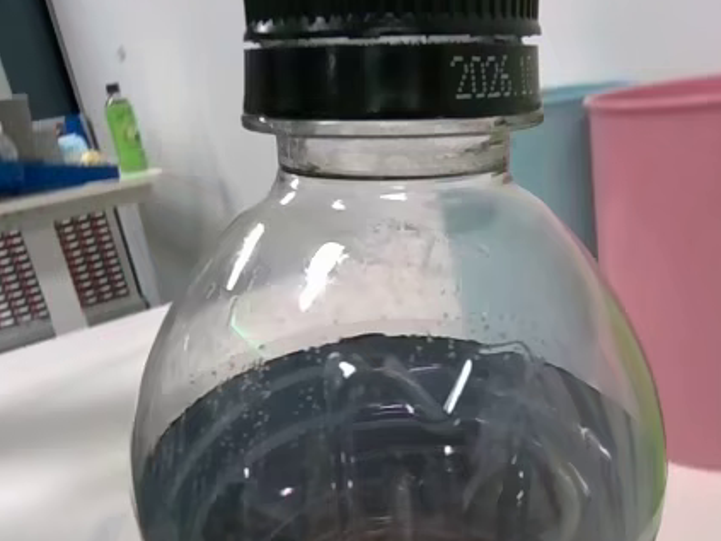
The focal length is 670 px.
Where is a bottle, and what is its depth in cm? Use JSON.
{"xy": [121, 122], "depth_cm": 150.9}
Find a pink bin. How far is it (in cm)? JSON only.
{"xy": [706, 221], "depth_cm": 35.6}
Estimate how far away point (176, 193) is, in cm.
201.6
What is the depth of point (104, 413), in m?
0.63
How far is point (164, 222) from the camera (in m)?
2.29
